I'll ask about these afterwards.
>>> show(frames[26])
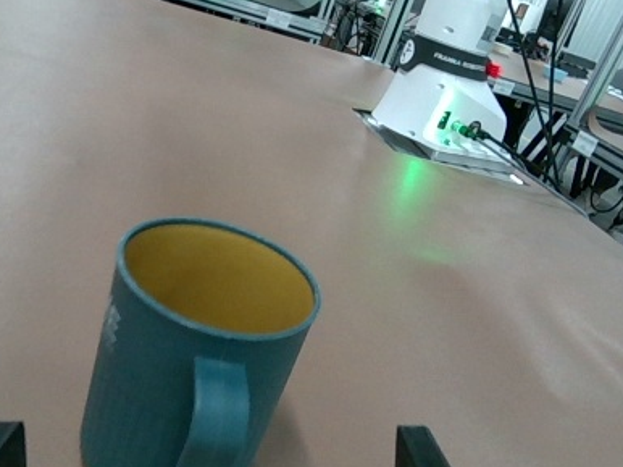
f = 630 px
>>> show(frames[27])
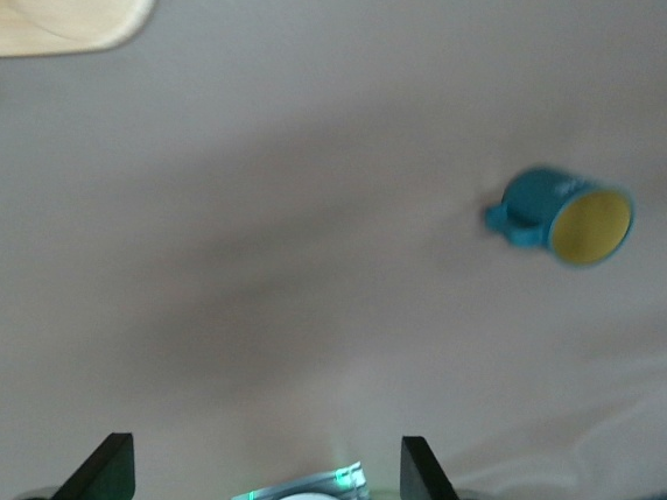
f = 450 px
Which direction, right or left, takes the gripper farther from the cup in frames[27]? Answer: Left.
